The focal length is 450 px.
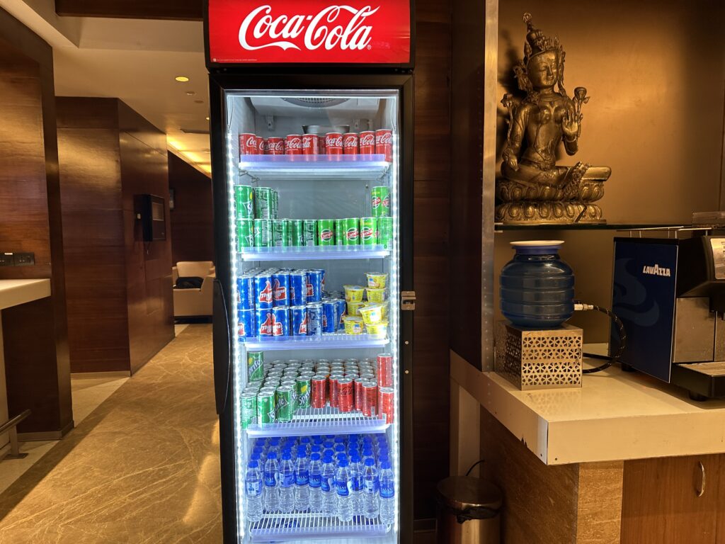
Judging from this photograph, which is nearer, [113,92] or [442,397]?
[442,397]

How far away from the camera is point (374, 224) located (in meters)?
1.78

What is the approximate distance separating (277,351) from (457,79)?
5.03ft

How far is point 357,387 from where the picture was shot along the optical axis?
1855 mm

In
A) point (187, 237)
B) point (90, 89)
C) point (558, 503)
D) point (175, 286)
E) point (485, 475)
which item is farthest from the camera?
point (187, 237)

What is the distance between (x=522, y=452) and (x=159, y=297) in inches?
216

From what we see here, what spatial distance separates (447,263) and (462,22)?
42.4 inches

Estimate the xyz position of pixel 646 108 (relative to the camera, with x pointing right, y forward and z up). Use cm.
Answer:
(139, 219, 80)

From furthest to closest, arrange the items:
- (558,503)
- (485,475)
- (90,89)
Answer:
1. (90,89)
2. (485,475)
3. (558,503)

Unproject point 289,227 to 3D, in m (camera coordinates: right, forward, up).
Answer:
(-0.30, 1.82, 0.18)

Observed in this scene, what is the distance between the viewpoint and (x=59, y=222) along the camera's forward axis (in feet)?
11.6

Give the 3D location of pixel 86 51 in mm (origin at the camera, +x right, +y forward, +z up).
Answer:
(-2068, 3344, 1650)

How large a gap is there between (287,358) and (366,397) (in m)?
0.57

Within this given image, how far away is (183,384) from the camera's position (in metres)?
4.56

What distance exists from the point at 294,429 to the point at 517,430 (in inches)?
32.4

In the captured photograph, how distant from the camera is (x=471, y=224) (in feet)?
6.04

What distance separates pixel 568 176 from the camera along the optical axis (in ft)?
6.18

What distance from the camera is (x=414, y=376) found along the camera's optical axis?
88.6 inches

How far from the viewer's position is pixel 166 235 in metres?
6.28

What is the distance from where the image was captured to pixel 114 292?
16.0 ft

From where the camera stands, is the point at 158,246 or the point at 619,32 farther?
the point at 158,246

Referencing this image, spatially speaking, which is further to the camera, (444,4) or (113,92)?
(113,92)

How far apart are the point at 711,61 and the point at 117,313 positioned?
5350mm
